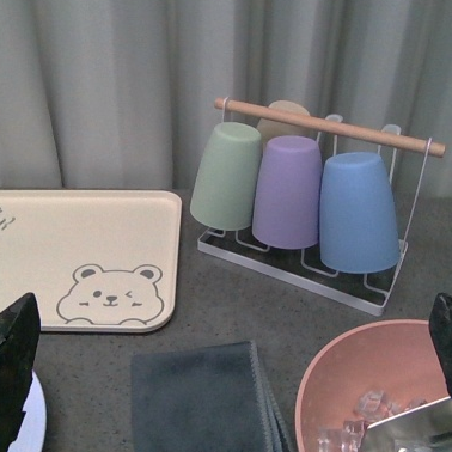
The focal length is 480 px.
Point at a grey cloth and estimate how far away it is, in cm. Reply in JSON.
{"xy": [207, 420], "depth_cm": 39.4}
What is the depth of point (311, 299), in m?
0.531
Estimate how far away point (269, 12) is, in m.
0.652
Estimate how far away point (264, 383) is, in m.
0.417
